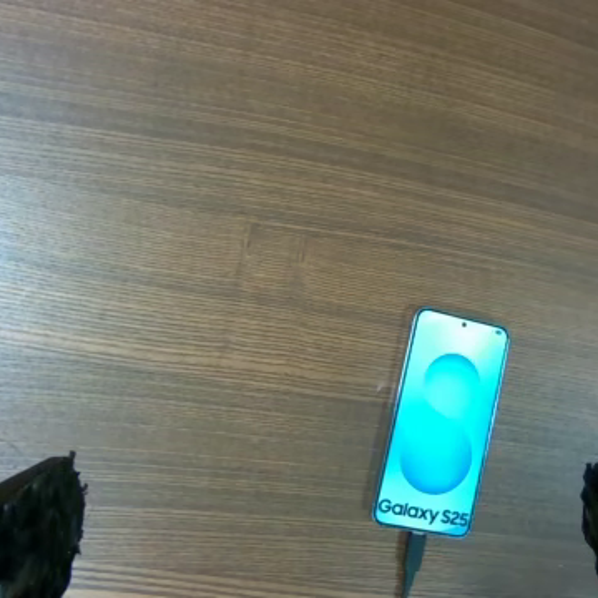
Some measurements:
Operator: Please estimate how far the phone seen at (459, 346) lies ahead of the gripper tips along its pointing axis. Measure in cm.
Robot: 24.7 centimetres
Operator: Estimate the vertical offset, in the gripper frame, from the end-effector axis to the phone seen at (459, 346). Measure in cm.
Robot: 11.8 centimetres down
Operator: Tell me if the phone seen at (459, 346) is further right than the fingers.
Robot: yes
